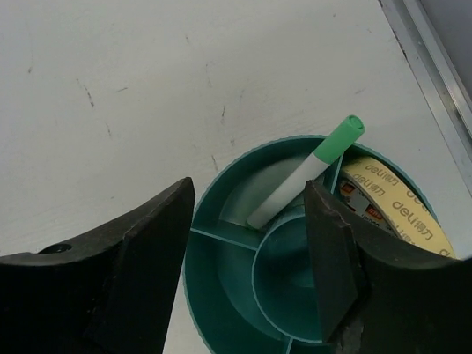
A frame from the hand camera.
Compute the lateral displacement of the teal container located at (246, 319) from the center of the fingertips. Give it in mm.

6 millimetres to the left.

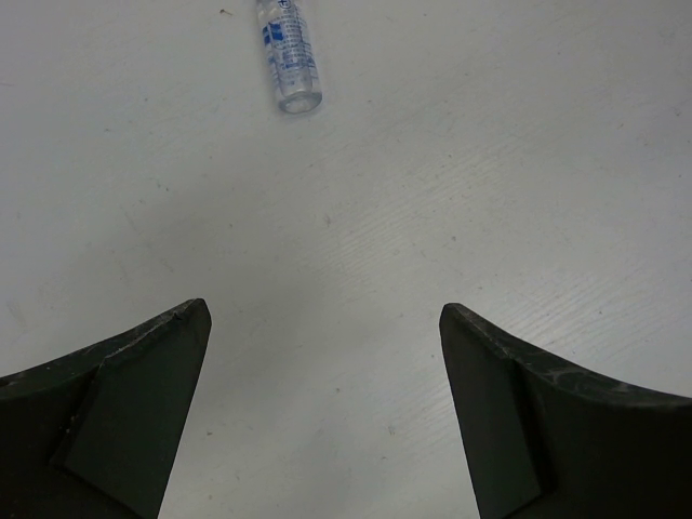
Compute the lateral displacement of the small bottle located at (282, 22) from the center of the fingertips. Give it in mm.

35 millimetres to the left.

